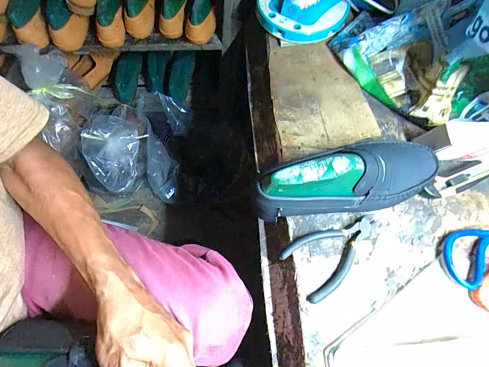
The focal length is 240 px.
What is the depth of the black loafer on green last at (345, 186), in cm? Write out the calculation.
Edges: (253, 199), (439, 161)
Physical size across the view: about 25.9 cm
Apparent size = sqrt((439 - 253)^2 + (199 - 161)^2) = 190 px
Depth = focal length * physical size / apparent size = 240 * 25.9 / 190 = 32.7 cm
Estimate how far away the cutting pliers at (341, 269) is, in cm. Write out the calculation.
Edges: (372, 214), (308, 302)
Physical size across the view: about 15.2 cm
Apparent size = sqrt((372 - 308)^2 + (302 - 214)^2) = 109 px
Depth = focal length * physical size / apparent size = 240 * 15.2 / 109 = 33.5 cm
